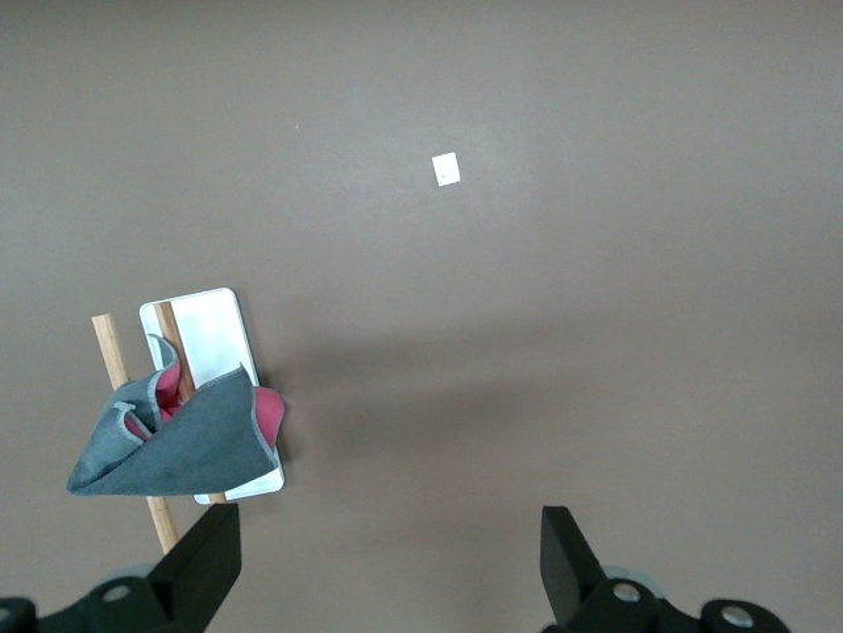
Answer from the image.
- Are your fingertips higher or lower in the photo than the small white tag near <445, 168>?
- In the photo, the fingertips appear lower than the small white tag near <445, 168>.
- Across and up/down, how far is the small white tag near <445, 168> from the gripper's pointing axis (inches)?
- Right by 1 inch, up by 8 inches.
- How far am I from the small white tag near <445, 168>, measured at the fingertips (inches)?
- Roughly 17 inches.
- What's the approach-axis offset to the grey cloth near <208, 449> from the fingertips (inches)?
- Roughly 10 inches.
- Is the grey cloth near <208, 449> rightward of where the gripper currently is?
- No.
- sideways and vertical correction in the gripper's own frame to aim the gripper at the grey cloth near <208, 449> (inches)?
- It's 7 inches left and 3 inches down in the gripper's frame.
